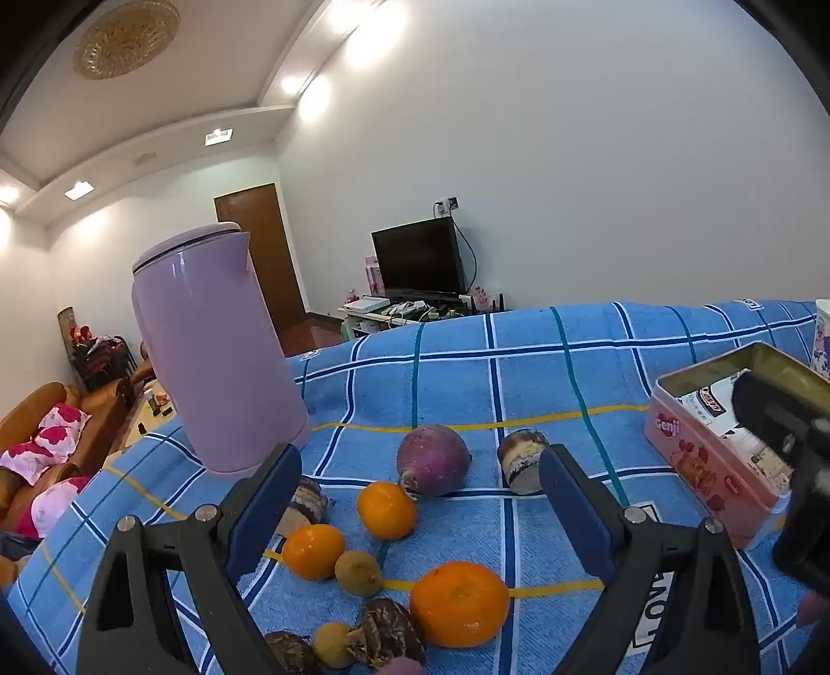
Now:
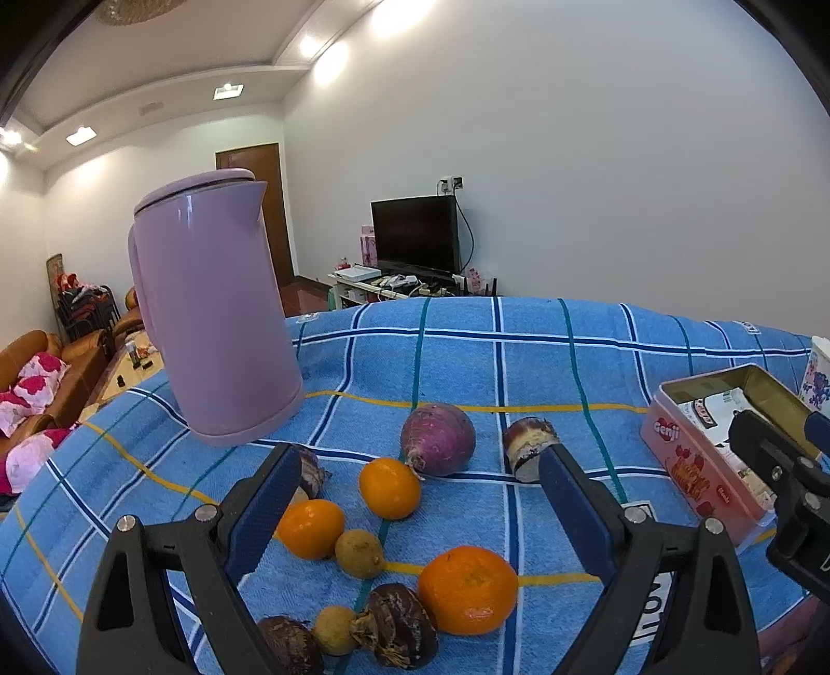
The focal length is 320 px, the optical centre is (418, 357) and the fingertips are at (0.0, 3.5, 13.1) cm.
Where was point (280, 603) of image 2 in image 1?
[288, 622]
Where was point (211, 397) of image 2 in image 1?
[221, 437]
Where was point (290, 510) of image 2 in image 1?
[292, 533]
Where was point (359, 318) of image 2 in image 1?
[357, 350]
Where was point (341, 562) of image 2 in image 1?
[340, 581]
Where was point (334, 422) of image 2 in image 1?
[338, 452]
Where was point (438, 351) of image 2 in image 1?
[435, 374]
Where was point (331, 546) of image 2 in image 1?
[332, 567]
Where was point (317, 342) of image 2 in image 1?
[320, 378]
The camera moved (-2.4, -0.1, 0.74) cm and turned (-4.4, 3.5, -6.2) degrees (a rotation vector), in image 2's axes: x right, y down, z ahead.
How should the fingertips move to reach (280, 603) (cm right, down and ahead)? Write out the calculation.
Match in image 1: (288, 622)
Lens distortion: too large to triangulate
Depth ~ 12.4 cm
Right of the camera ~ -7.5 cm
Down from the camera ~ 13.5 cm
From the fingertips = (right, down, depth) - fingertips = (-7.5, 13.5, 12.4) - (0.0, 3.5, 13.1) = (-7.5, 10.0, -0.7) cm
Is that point where the fingertips would close? no
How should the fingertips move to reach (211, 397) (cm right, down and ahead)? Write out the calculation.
Match in image 1: (221, 437)
Lens distortion: too large to triangulate
Depth ~ 23.0 cm
Right of the camera ~ -17.6 cm
Down from the camera ~ 3.4 cm
From the fingertips = (right, down, depth) - fingertips = (-17.6, 3.4, 23.0) - (0.0, 3.5, 13.1) = (-17.6, -0.1, 9.9) cm
Is that point where the fingertips would close? no
